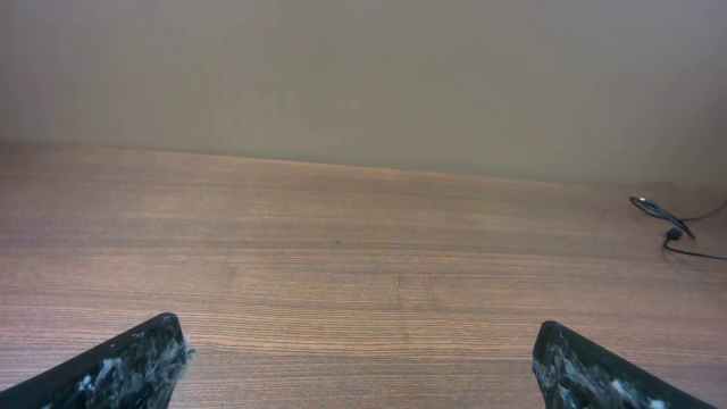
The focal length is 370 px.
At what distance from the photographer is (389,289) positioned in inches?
14.51

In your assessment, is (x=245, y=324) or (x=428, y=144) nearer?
(x=245, y=324)

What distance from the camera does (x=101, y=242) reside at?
0.38 metres

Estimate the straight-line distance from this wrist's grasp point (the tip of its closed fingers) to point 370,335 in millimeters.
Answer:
234

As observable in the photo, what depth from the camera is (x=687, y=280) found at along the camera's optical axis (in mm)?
443

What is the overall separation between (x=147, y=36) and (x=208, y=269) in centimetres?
36.9

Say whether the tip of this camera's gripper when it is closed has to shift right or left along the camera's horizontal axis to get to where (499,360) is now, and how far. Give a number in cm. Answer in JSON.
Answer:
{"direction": "right", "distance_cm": 11.5}

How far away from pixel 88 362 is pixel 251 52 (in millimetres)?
545

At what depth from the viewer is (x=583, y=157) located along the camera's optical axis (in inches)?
25.95

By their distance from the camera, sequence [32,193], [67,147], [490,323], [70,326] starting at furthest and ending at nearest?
1. [67,147]
2. [32,193]
3. [490,323]
4. [70,326]

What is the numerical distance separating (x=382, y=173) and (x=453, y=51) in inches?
8.46

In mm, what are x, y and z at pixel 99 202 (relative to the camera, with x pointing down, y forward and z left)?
(-4, 440, 319)

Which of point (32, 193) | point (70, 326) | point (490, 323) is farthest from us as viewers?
point (32, 193)

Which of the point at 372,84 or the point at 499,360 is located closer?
the point at 499,360

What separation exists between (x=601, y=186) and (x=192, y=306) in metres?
0.69

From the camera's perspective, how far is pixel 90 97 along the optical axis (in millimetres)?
544

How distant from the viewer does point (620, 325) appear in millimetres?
361

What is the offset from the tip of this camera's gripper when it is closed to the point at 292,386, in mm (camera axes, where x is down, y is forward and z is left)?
(98, 171, 51)

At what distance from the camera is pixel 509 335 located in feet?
1.09

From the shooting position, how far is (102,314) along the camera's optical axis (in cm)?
30.1

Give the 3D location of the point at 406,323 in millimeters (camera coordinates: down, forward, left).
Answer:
(106, 332, -38)

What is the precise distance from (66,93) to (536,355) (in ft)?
2.25

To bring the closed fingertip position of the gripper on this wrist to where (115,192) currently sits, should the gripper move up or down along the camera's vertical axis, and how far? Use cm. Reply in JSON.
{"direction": "up", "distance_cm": 5.0}

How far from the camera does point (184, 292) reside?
33.2 cm

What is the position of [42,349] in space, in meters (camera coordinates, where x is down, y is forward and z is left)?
(0.106, 0.268, 0.236)

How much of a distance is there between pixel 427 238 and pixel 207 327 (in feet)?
0.88
